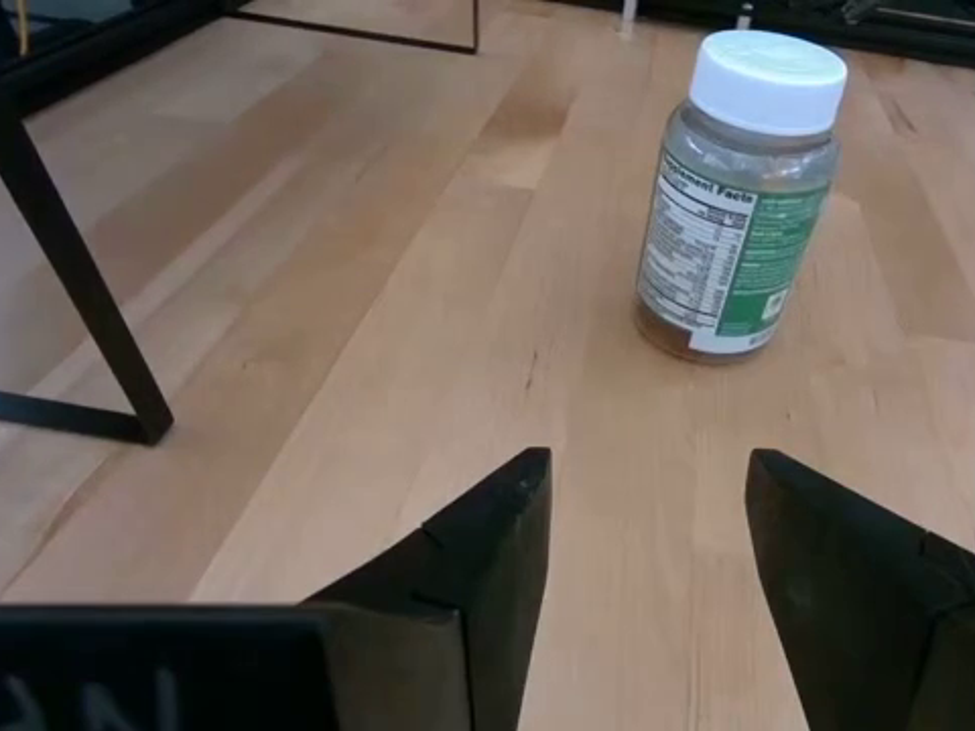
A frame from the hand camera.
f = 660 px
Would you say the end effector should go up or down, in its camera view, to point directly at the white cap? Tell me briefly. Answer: Shift up, then it points at the white cap.
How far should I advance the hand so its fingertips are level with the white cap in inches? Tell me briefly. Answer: It's 4.9 in.
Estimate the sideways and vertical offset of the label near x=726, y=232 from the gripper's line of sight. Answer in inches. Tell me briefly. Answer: You'd go 1.5 in to the right and 0.9 in up.
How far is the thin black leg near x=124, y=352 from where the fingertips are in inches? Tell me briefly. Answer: That's about 6.7 in.
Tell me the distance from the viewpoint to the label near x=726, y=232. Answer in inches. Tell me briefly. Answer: Around 9.0 in.
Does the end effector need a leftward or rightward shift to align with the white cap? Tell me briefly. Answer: Easy: right.
